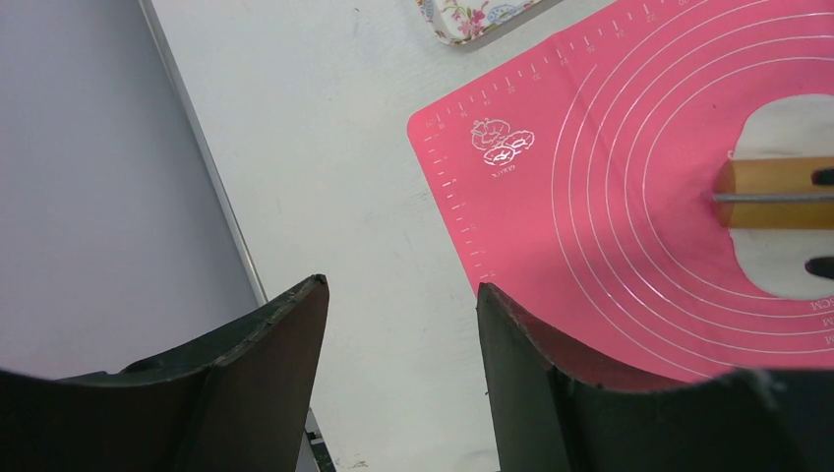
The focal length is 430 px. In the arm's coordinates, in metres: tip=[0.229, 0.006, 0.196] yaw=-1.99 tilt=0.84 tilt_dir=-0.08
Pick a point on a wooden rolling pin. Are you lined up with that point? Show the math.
Wooden rolling pin: pixel (774, 192)
Going straight down, the gripper lands at: (496, 238)
Gap right in the picture: about 0.163 m
Gap up in the picture: about 0.035 m
Picture right, in the arm's axes = (cos(yaw), sin(yaw)) = (cos(-1.99), sin(-1.99)) = (-0.407, -0.913)
Picture up, in the arm's axes = (-sin(yaw), cos(yaw)) = (0.913, -0.407)
Move = gap right * picture right + gap up * picture up = 0.163 * (-0.407, -0.913) + 0.035 * (0.913, -0.407) = (-0.034, -0.163) m
Target = tip + move = (0.229, 0.006) + (-0.034, -0.163) = (0.195, -0.157) m
Length of the move = sqrt((-0.034)^2 + (-0.163)^2) = 0.167 m
Lined up (within 0.02 m)? 0.167 >= 0.02, so no
